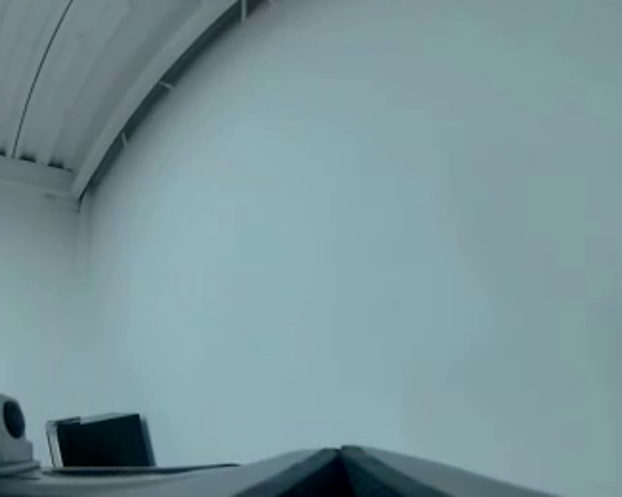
Does the camera see the spot at pixel (278,427) from a shorter distance than the spot at pixel (441,159)? No.
Estimate depth: the spot at pixel (87,356). Around 1579 millimetres.
Judging by depth only, is the spot at pixel (152,64) nearer to the viewer than the spot at pixel (393,71)? No.
What is the distance between the camera and the spot at pixel (146,232)? Around 1254 millimetres.
What's the distance between the spot at pixel (393,71) and the spot at pixel (441,159)? Around 293 millimetres.
What's the depth of the spot at pixel (316,387) in this frame? Around 637 millimetres.
Find the real distance, not the image one, between the spot at pixel (152,64) and the spot at pixel (146,232). Around 876 millimetres.
In the actual world, the spot at pixel (278,427) is how far from the spot at pixel (87,356)? Around 1665 millimetres.
